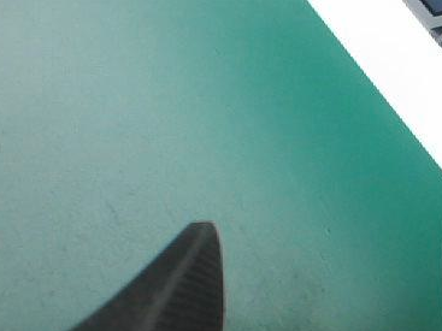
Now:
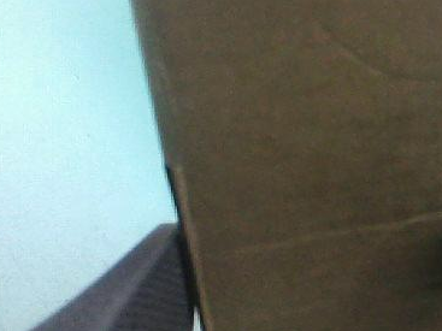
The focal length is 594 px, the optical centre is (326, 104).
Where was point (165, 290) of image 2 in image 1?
on the gripper
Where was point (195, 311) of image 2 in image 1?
on the gripper
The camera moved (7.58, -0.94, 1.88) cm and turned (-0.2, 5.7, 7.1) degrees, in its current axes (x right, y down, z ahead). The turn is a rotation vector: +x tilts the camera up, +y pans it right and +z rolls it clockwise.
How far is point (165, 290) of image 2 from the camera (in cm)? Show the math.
In image 1: it moves with the camera, so can't triangulate
Estimated depth ≈ 10.1 cm
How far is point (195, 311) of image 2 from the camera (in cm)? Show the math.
In image 1: it moves with the camera, so can't triangulate
Estimated depth ≈ 11.9 cm
